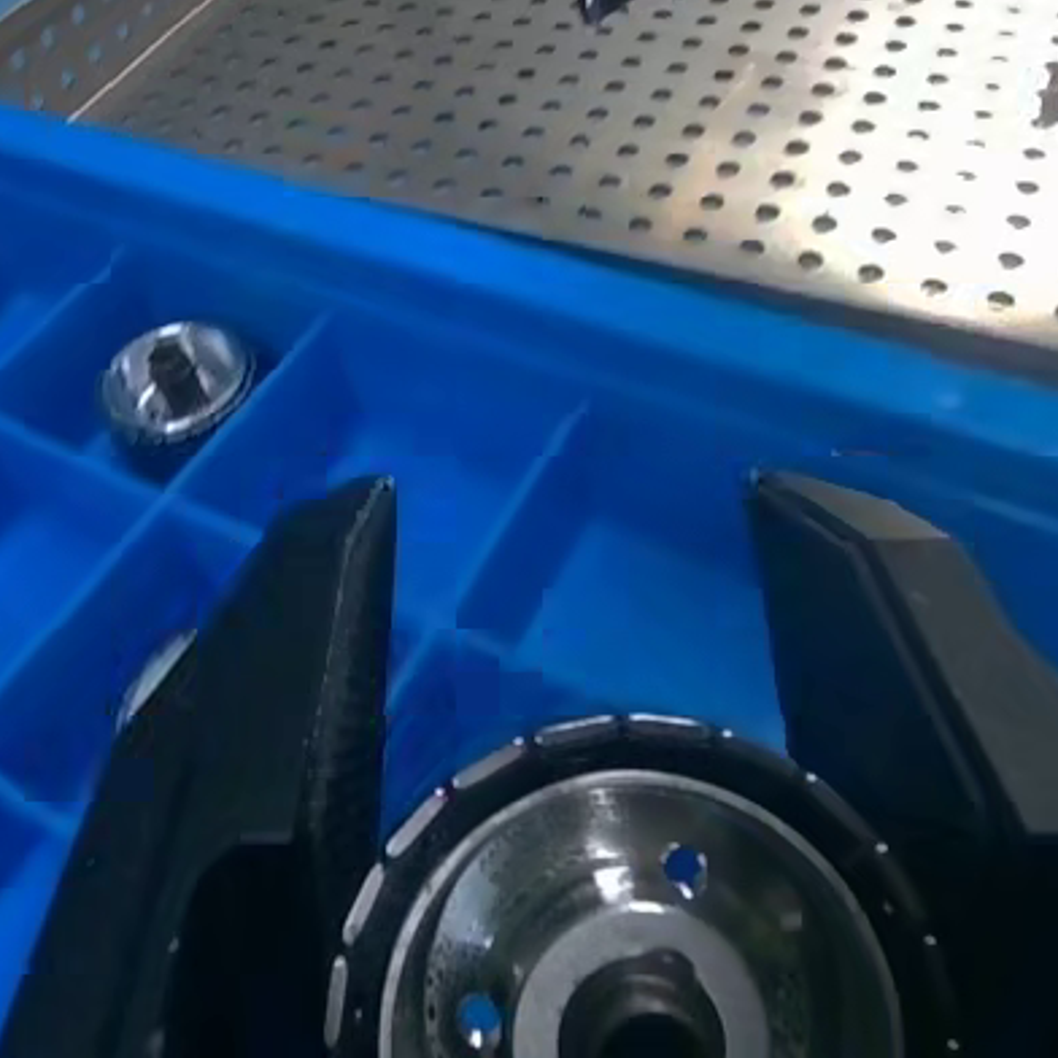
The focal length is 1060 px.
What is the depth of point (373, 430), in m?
0.212
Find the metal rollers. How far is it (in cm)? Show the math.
Position in the image: (632, 900)
Opposite edges: (363, 886), (908, 886)
Span in pixels = 908 − 363 = 545 px
True span ≈ 3.5 cm
Distance from the camera = focal length × true span / span in pixels = 1060 × 3.5 / 545 = 6.8 cm
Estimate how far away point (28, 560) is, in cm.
20.8
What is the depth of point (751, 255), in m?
0.267
